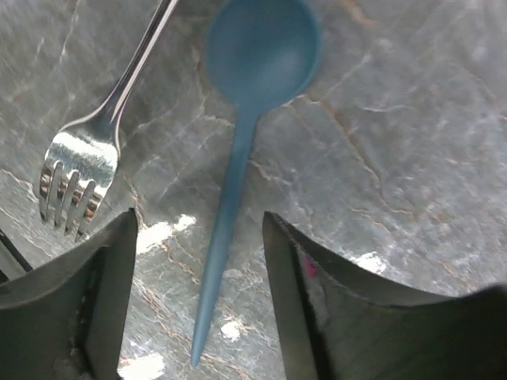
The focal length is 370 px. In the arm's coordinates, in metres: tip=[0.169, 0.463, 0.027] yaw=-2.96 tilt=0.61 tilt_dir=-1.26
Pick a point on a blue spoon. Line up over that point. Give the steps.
Blue spoon: pixel (263, 47)
Where the gripper would land: (202, 208)
Offset right in the image ≈ 0.023 m
Offset up in the image ≈ 0.067 m
Image right, in the arm's axes = (cos(yaw), sin(yaw)) = (cos(-2.96), sin(-2.96)) = (-0.984, -0.181)
Image up, in the arm's axes = (-sin(yaw), cos(yaw)) = (0.181, -0.984)
Move = offset right · image right + offset up · image up = 0.023 · (-0.984, -0.181) + 0.067 · (0.181, -0.984) = (-0.011, -0.070) m
New position = tip + move = (0.169, 0.463) + (-0.011, -0.070) = (0.158, 0.393) m
Distance to move = √((-0.011)² + (-0.070)²) = 0.071 m
Already lined up (within 0.02 m)? 0.071 ≥ 0.02, so no
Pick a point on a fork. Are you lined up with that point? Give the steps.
Fork: pixel (84, 152)
Where the gripper would land: (202, 208)
Offset right in the image ≈ -0.043 m
Offset up in the image ≈ 0.029 m
Image right, in the arm's axes = (cos(yaw), sin(yaw)) = (cos(-2.96), sin(-2.96)) = (-0.984, -0.181)
Image up, in the arm's axes = (-sin(yaw), cos(yaw)) = (0.181, -0.984)
Move = offset right · image right + offset up · image up = -0.043 · (-0.984, -0.181) + 0.029 · (0.181, -0.984) = (0.048, -0.021) m
New position = tip + move = (0.169, 0.463) + (0.048, -0.021) = (0.217, 0.442) m
Distance to move = √(0.048² + (-0.021)²) = 0.052 m
Lined up (within 0.02 m)? 0.052 ≥ 0.02, so no
